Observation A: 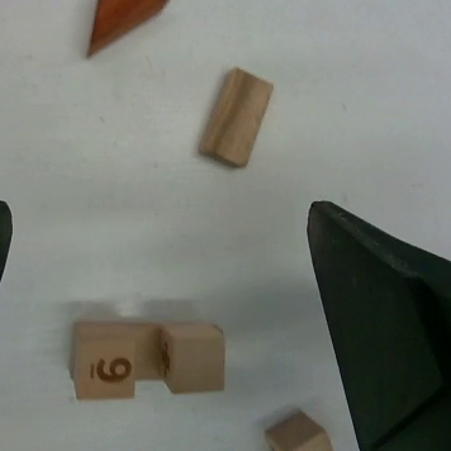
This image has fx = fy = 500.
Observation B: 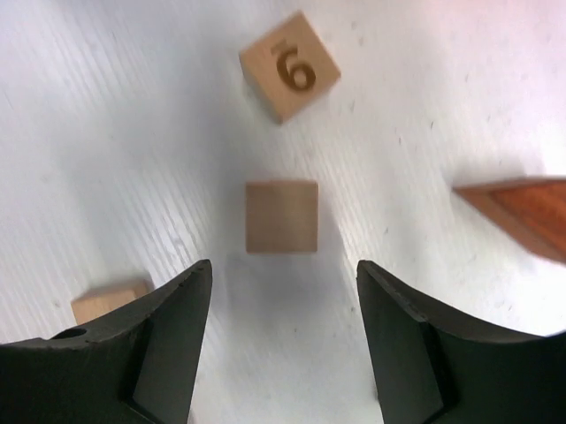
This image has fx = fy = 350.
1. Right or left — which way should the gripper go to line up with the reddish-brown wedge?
Right.
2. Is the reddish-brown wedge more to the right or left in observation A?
Left.
